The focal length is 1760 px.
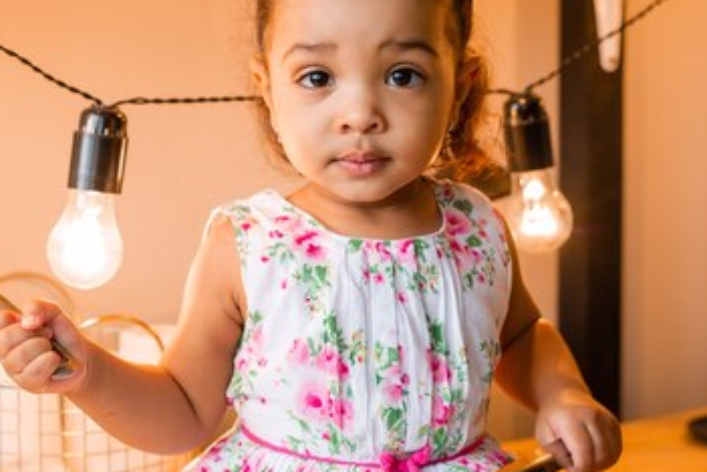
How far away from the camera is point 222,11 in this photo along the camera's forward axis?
1567mm

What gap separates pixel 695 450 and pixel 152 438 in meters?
0.70

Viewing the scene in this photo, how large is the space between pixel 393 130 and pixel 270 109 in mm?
116

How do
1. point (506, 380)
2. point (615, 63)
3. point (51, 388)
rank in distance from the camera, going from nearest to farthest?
point (51, 388)
point (506, 380)
point (615, 63)

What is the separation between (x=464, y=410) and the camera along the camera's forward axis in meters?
1.23

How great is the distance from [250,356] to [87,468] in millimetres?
231

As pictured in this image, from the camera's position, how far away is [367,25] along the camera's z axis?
3.79 feet

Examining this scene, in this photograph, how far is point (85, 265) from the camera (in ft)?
4.18

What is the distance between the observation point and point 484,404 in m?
1.26

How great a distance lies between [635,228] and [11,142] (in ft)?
2.26

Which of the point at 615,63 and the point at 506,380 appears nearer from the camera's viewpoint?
the point at 506,380

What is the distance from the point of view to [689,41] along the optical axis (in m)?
1.84

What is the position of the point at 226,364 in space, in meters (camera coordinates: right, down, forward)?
(-0.09, 0.09, 1.25)

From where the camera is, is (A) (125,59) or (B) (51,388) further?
(A) (125,59)

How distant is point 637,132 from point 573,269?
0.17 metres

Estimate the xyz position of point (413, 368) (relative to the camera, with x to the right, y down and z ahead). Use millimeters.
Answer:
(41, 90, 1210)

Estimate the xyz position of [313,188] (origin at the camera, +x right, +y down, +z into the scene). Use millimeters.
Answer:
(-29, -34, 1281)

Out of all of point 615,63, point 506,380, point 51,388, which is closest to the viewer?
point 51,388

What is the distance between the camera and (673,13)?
1829mm

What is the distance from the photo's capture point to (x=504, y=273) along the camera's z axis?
131 centimetres

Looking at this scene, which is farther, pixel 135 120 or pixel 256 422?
pixel 135 120

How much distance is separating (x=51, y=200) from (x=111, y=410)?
0.38m

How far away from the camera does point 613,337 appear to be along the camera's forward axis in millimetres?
1800
